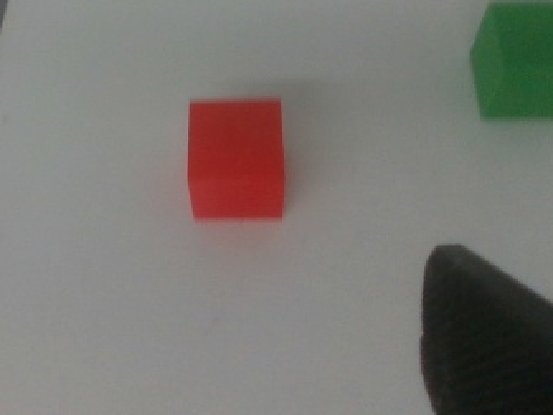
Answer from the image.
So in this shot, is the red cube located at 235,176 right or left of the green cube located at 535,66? Left
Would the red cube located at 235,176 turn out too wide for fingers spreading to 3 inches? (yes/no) No
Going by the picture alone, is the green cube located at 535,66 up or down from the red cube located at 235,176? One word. Up
